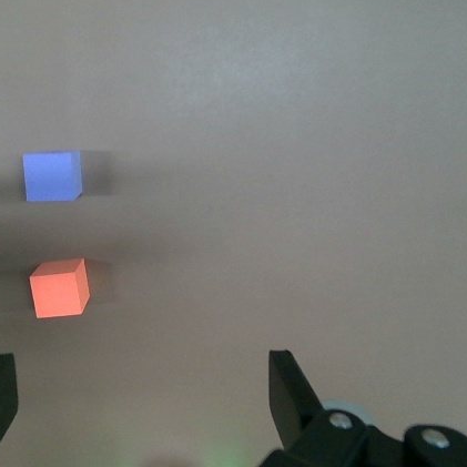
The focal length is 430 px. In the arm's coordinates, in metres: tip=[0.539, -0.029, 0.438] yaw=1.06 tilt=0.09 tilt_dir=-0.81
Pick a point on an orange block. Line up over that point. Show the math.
Orange block: at (59, 287)
Going straight down, the gripper lands at: (168, 182)
Gap right in the image: about -0.145 m
Gap up in the image: about -0.132 m
Image right, in the arm's axes = (cos(yaw), sin(yaw)) = (cos(1.06), sin(1.06)) = (0.489, 0.872)
Image up, in the arm's axes = (-sin(yaw), cos(yaw)) = (-0.872, 0.489)
Move = gap right * image right + gap up * image up = -0.145 * (0.489, 0.872) + (-0.132) * (-0.872, 0.489) = (0.044, -0.191) m
Goal = tip + move = (0.539, -0.029) + (0.044, -0.191) = (0.583, -0.220) m
Distance to move = sqrt(0.044^2 + (-0.191)^2) = 0.196 m
Lined up before the move (within 0.02 m)? 0.196 >= 0.02, so no
